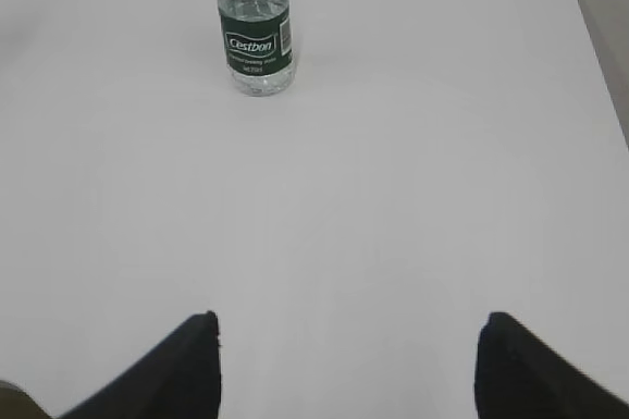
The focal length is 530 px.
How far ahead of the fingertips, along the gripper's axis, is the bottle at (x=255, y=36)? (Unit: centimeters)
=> 35.0 centimeters
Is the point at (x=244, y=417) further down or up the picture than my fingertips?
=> Down
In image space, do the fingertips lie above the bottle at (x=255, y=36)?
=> No
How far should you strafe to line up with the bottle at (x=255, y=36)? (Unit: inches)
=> Left 2.6 inches
